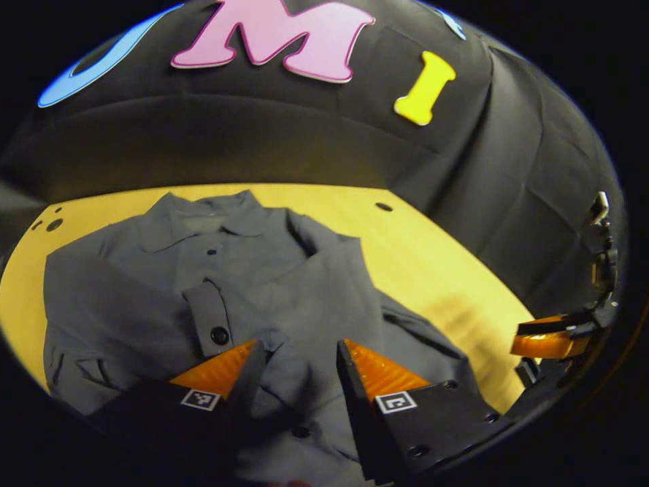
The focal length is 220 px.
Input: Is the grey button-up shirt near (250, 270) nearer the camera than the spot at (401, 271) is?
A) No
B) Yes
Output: B
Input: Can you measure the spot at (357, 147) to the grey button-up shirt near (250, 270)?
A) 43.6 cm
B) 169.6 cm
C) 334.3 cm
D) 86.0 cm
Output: A
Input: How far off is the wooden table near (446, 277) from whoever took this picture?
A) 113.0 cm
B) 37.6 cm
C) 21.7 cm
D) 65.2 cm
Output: B
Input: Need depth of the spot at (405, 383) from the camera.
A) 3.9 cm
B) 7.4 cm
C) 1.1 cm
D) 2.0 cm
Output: B
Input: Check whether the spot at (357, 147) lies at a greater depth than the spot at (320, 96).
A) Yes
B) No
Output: A
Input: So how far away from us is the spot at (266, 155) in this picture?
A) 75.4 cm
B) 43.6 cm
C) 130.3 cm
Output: B
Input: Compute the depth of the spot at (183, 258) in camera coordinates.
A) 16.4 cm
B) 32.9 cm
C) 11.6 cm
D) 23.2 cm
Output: D
